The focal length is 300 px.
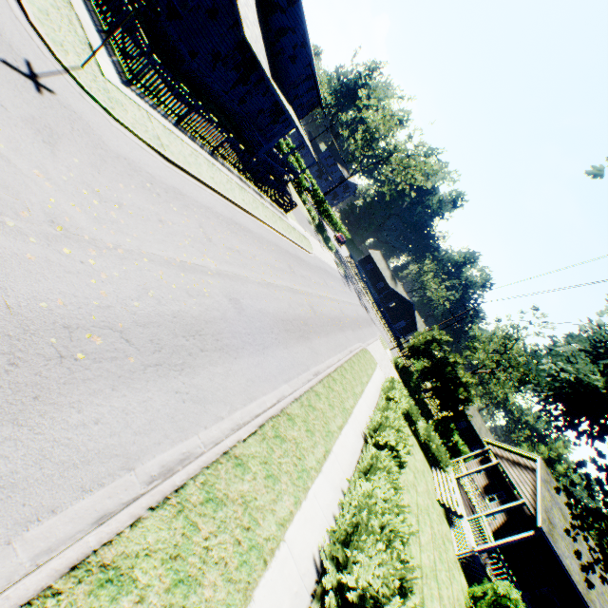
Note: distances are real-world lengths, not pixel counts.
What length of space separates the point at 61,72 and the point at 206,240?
16.9 feet

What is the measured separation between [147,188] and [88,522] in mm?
7554

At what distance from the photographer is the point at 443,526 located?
56.1 feet

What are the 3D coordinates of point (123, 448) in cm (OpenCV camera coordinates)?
(-247, 199, 417)

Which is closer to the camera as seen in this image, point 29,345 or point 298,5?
point 29,345

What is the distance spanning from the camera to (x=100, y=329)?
15.7 ft

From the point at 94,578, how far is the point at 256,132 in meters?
32.7

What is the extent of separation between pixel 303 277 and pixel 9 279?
15.4 m

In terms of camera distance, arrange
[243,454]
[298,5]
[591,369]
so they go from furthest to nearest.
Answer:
[298,5] → [591,369] → [243,454]

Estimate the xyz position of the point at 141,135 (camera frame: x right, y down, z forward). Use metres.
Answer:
(-4.99, -5.17, 9.31)

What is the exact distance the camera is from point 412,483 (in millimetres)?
16281

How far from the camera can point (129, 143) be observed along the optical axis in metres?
8.60

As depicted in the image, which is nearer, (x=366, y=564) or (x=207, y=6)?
(x=366, y=564)

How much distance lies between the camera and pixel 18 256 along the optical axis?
167 inches

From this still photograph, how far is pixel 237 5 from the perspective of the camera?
1675 centimetres

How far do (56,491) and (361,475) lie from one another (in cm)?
893

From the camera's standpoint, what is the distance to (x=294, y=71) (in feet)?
86.6

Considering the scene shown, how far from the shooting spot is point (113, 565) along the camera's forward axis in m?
3.32

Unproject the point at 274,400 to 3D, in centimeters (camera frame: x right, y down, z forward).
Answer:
(-82, 263, 829)

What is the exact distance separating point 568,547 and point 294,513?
1827 centimetres

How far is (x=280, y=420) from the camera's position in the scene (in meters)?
7.83

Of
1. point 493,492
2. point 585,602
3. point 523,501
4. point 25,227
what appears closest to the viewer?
point 25,227
